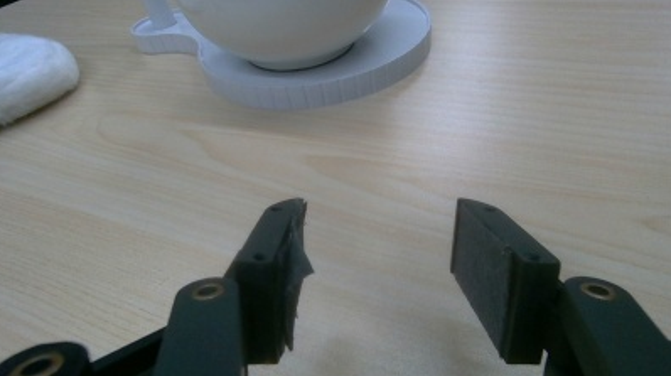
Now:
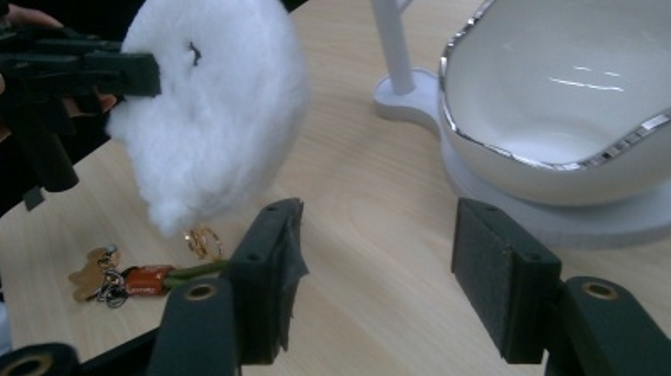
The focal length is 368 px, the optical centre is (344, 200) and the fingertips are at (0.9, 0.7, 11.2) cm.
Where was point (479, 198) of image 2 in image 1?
[240, 82]
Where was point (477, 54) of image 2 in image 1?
out of view
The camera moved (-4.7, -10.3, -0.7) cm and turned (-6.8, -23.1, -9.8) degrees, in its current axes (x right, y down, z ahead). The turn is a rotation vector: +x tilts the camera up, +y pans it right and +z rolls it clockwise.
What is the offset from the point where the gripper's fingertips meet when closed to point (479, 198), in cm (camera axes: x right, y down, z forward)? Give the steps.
Same point in image 1: (240, 82)
Lens distortion: small
Corrected for the turn = (240, 82) rotated by (6.8, 23.1, 9.8) degrees = (415, 31)
Disparity in y = 31 - 198 = -167 px
Pixels from centre = 31 - 200 = -169 px
Depth = (focal length * move down - pixels from centre * move ahead) / disparity = (368 * (-10.3) - (-169) * (-0.7)) / (-167) = (-3790.4 - 118.3) / (-167) = -3908.7 / (-167) = 23.4 cm
Right of the camera = (x - centre x) * depth / focal length = (479 - 344) * 23.4 / 368 = 8.6 cm
Down from the camera = (y - centre y) * depth / focal length = (198 - 200) * 23.4 / 368 = -0.1 cm
From the fingertips = (right, down, depth) - fingertips = (8.6, -0.1, 23.4) - (0.9, 0.7, 11.2) = (7.7, -0.8, 12.2) cm
Would the fingertips close on that exact spot? no
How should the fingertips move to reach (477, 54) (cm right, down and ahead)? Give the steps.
Same point in image 1: out of view, so can't triangulate
Estimated depth ≈ 22.3 cm
Right of the camera = (x - centre x) * depth / focal length = (477 - 344) * 22.3 / 368 = 8.1 cm
Down from the camera = (y - centre y) * depth / focal length = (54 - 200) * 22.3 / 368 = -8.8 cm
From the fingertips = (right, down, depth) - fingertips = (8.1, -8.8, 22.3) - (0.9, 0.7, 11.2) = (7.2, -9.5, 11.1) cm
Would the fingertips close on that exact spot? no
